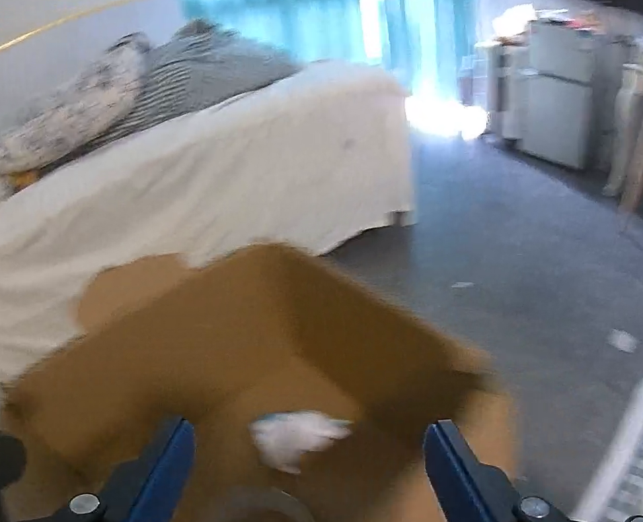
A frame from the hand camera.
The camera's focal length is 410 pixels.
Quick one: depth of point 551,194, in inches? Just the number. 66.5
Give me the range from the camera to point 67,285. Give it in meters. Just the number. 0.766
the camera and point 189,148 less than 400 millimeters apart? No.
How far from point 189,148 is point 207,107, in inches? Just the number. 10.1
